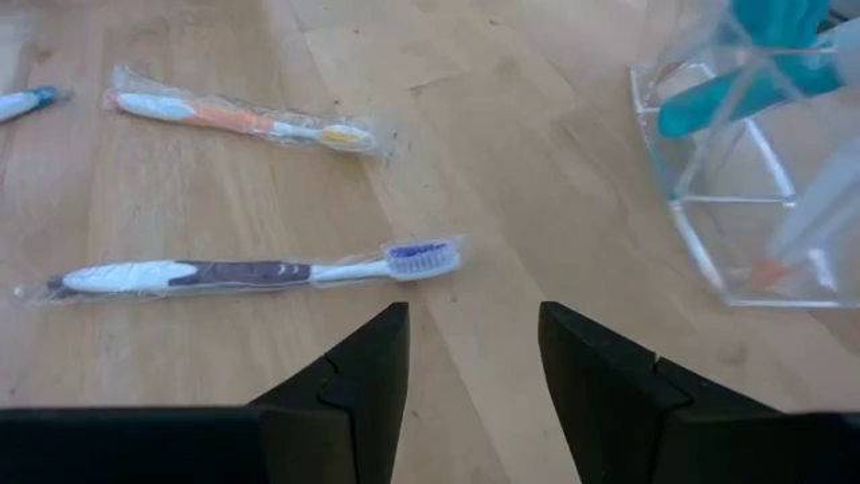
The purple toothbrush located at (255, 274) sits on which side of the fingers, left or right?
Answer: left
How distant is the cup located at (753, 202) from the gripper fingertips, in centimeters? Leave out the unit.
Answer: 18.1
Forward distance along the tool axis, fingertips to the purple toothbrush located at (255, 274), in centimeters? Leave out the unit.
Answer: 7.4
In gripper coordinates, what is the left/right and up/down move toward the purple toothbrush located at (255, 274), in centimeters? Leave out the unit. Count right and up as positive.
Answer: (-8.7, -2.2)
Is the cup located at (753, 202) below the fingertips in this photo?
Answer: no
